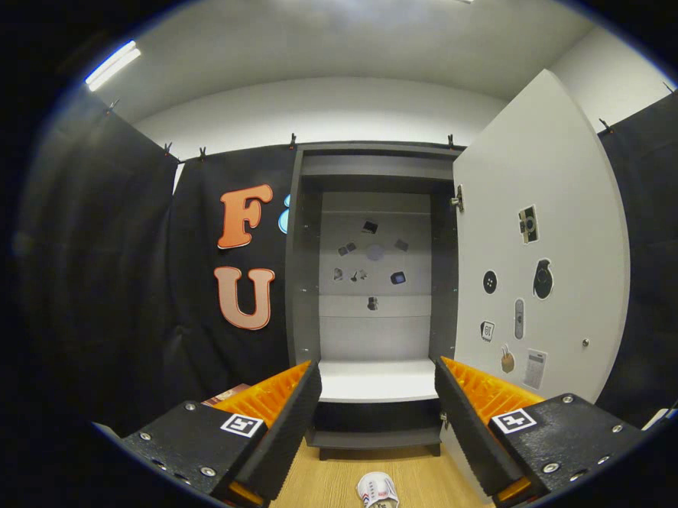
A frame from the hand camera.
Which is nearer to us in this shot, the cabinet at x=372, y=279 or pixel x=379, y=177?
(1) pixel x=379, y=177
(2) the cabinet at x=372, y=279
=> 1
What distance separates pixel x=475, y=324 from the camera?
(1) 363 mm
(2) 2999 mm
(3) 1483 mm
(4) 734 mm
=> 1
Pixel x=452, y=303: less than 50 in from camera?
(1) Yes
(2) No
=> 1
